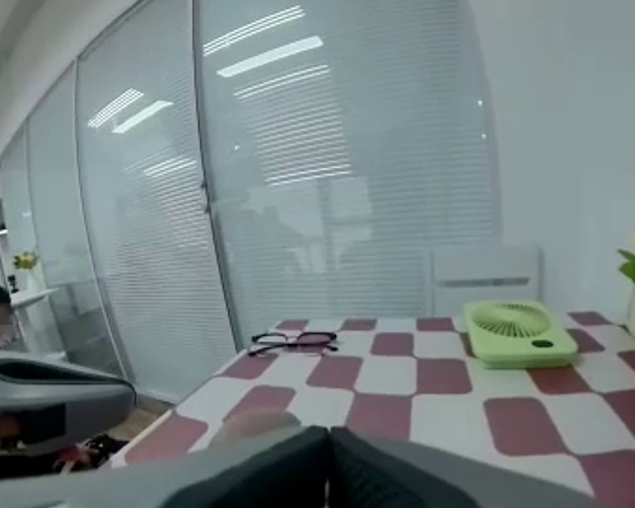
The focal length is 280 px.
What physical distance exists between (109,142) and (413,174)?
158.9 cm

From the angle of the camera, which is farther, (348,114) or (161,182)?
(161,182)

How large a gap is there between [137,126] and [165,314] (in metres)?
0.985

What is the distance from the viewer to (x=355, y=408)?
26.1cm

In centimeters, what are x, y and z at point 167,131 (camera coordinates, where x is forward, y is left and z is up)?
(119.0, 68.7, 57.4)

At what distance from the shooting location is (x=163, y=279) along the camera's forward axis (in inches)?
53.05

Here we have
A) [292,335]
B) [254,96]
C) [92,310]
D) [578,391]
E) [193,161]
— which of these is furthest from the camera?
[92,310]

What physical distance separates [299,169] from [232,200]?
0.316 metres

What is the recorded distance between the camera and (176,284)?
4.315 feet

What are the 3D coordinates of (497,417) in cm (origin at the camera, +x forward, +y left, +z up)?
(20.7, -16.9, -14.9)

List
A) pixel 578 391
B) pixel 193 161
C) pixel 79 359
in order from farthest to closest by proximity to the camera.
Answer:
1. pixel 79 359
2. pixel 193 161
3. pixel 578 391

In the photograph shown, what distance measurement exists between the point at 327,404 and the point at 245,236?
3.057 ft

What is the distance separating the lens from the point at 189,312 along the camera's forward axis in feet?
4.314

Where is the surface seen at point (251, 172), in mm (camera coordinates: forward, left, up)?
(1075, 255, 316)

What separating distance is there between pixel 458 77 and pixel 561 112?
0.335 metres

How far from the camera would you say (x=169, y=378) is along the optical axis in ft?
4.923

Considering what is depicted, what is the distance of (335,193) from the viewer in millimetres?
972

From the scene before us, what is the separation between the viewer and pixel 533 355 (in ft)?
0.855

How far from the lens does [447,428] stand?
20.9 centimetres

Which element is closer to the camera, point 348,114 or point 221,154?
point 348,114

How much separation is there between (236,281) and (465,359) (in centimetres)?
101.5

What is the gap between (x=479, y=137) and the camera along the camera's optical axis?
785mm

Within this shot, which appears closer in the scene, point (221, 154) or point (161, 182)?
point (221, 154)
